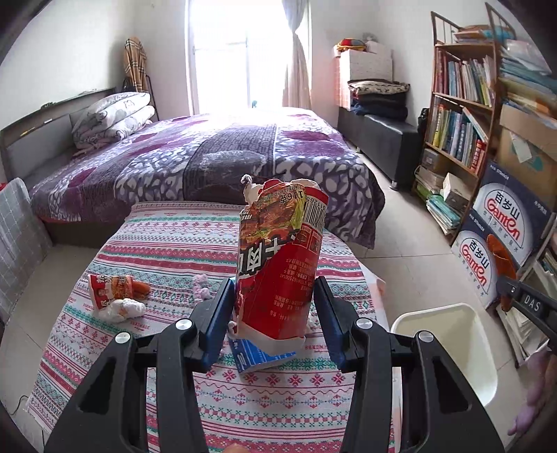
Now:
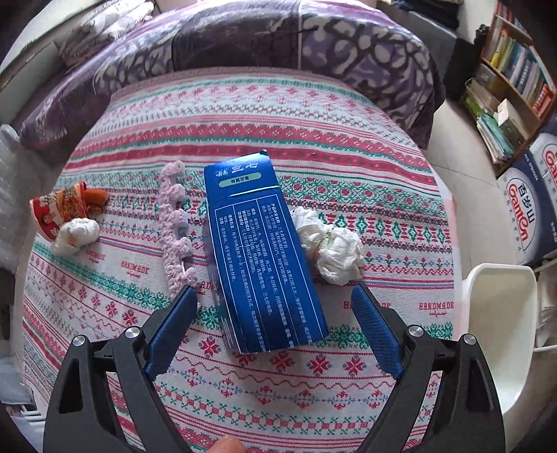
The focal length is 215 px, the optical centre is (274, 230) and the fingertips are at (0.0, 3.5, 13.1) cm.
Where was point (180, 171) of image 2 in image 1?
[205, 280]
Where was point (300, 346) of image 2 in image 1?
[283, 371]
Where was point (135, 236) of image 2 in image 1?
[175, 316]
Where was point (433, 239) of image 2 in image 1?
[360, 307]
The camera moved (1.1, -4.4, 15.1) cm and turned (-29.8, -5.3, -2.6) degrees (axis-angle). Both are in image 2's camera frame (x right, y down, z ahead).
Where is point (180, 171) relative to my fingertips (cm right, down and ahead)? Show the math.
Match in image 1: (205, 280)
Lens distortion: too large to triangulate
Estimated depth ≈ 19.2 cm
Right of the camera ≈ -9.3 cm
Down from the camera ≈ -5.9 cm
From the fingertips = (right, down, depth) − fingertips = (-9.3, -5.9, 19.2) − (0.0, 3.5, 13.1) = (-9.3, -9.4, 6.1) cm
Between the fingers? no
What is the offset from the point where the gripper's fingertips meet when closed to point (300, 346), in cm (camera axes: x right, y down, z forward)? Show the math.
Match in image 1: (283, 371)
Lens distortion: too large to triangulate
Estimated depth ≈ 14.2 cm
Right of the camera ≈ 2.0 cm
Down from the camera ≈ 8.6 cm
From the fingertips = (right, down, depth) − fingertips = (2.0, 8.6, 14.2) − (0.0, 3.5, 13.1) = (2.0, 5.1, 1.1) cm
Between the fingers? no
